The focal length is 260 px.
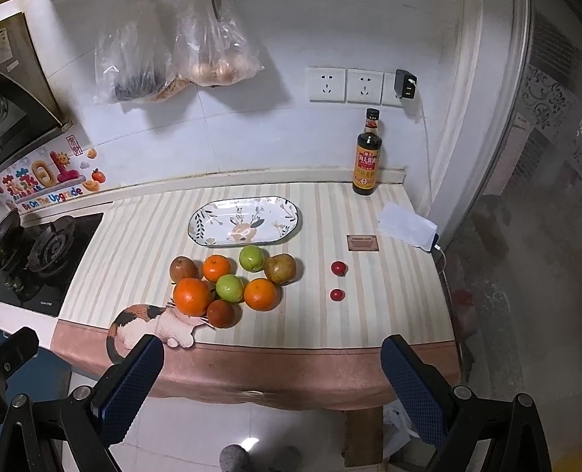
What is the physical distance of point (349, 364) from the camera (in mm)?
415

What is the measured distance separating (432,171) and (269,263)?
1.531 feet

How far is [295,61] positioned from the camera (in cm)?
48.3

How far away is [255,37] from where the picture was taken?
0.434 metres

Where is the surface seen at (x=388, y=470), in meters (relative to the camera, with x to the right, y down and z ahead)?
(0.427, 0.931, 0.681)

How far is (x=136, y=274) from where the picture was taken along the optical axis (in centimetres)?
55.8

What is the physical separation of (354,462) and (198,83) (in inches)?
47.21

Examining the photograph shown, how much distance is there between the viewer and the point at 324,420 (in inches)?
36.36

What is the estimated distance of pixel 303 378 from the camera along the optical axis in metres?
0.402

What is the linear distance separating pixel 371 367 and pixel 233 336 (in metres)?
0.262

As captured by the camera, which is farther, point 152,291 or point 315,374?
point 152,291

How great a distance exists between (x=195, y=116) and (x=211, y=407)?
3.755 ft

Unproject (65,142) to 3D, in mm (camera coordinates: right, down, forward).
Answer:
(-701, -327, 560)

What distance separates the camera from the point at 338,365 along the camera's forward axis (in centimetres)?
41.4

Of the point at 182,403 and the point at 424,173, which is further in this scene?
the point at 182,403

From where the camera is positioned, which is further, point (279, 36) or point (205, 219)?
point (205, 219)

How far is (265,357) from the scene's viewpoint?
0.429m

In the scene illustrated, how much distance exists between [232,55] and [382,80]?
0.332m

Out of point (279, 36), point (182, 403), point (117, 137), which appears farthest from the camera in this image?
point (182, 403)

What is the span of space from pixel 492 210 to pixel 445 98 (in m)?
0.287

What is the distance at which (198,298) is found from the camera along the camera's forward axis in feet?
1.480

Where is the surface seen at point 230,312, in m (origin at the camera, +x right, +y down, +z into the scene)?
(-0.110, 0.140, 0.454)

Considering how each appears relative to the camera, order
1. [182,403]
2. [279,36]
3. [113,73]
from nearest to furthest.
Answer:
[113,73], [279,36], [182,403]
